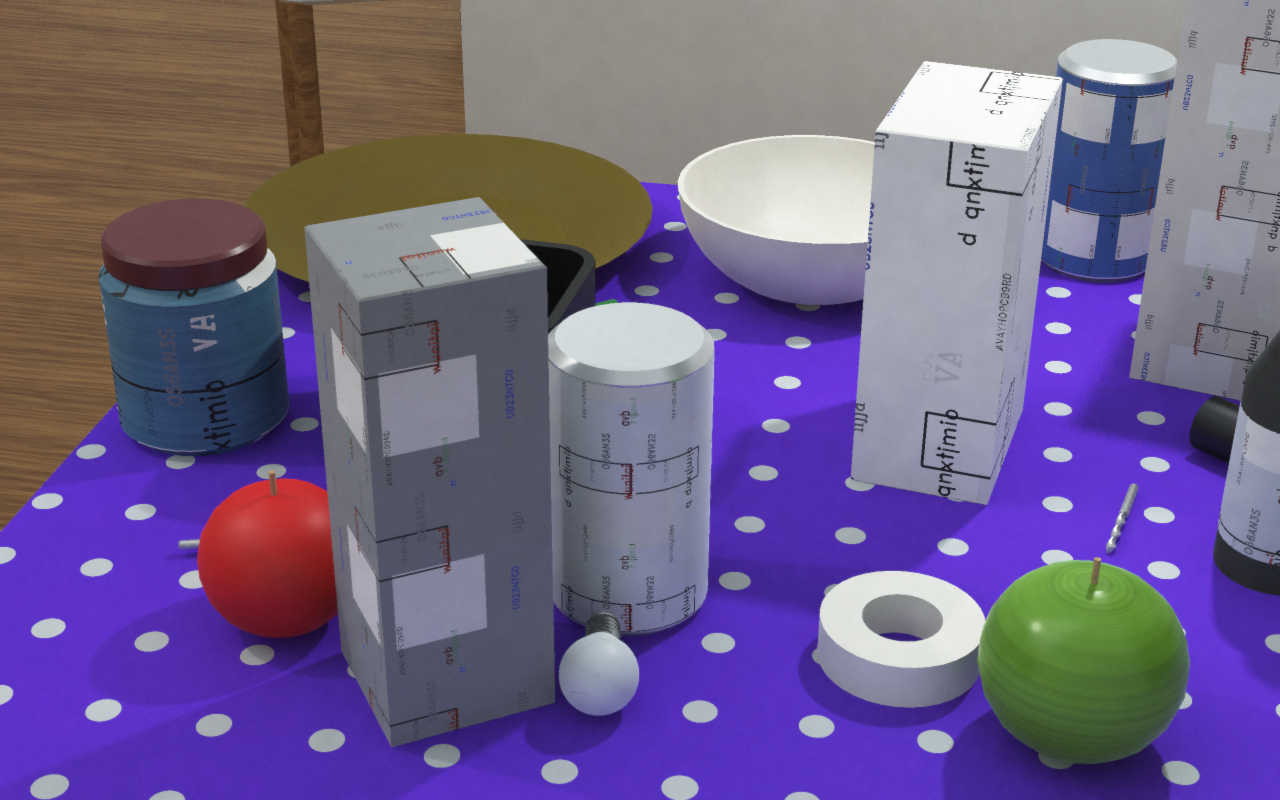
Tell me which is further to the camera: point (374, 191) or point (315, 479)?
point (374, 191)

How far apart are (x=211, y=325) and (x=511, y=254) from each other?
0.840 ft

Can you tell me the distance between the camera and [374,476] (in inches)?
25.46

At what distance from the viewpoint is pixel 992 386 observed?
0.82 metres

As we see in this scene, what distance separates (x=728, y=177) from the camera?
108.7 cm

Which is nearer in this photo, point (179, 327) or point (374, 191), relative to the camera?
point (179, 327)

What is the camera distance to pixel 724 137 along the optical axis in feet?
4.97

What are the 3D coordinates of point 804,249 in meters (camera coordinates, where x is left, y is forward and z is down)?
(-0.084, 0.971, -0.077)

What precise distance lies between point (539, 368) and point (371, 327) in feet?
0.21

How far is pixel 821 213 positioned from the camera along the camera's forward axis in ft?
3.61

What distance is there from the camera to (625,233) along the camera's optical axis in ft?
3.50

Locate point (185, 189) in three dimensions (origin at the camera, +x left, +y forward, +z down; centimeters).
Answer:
(66.0, 274.7, -30.6)

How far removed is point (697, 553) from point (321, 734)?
0.16m

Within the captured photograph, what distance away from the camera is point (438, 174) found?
116.4 cm

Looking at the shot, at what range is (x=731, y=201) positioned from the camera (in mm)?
1088

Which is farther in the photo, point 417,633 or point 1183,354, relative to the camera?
point 1183,354

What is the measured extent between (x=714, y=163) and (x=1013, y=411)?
269 millimetres
